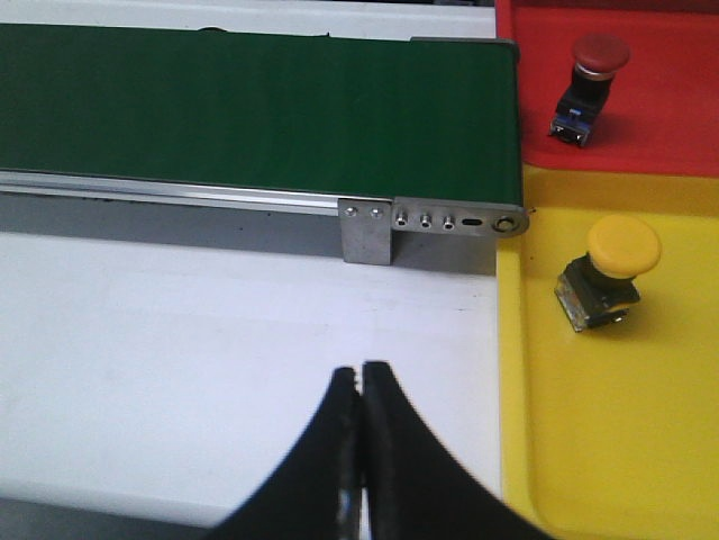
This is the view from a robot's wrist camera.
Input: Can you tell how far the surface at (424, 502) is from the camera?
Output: Approx. 6.7 cm
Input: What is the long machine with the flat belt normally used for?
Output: It is normally used to carry items along from one place to another.
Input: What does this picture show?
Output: A dark gripper reaches over a white surface with a green conveyor belt, beside a red tray and a yellow tray that each hold a push button.
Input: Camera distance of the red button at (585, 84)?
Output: Approx. 39.6 cm
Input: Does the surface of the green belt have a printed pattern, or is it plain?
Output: It is plain, with no printed pattern.
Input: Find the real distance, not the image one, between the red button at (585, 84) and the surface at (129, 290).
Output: Approx. 35.1 cm
